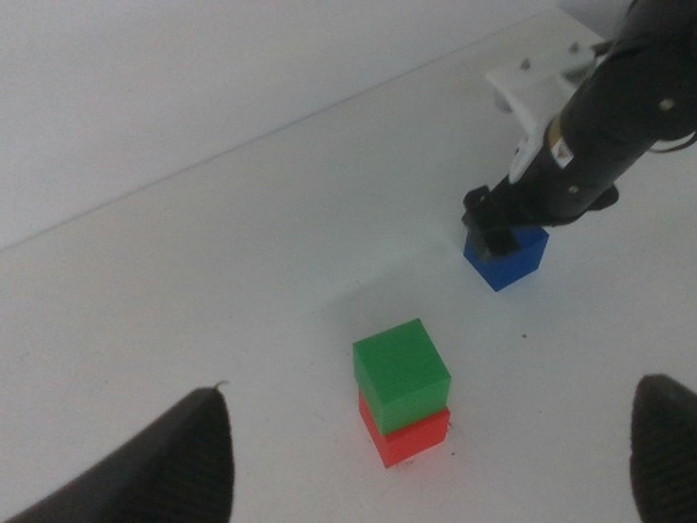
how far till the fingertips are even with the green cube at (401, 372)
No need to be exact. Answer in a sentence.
It's 26 centimetres.
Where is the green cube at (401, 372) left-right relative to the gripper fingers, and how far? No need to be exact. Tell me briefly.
Close to 1 centimetre left.
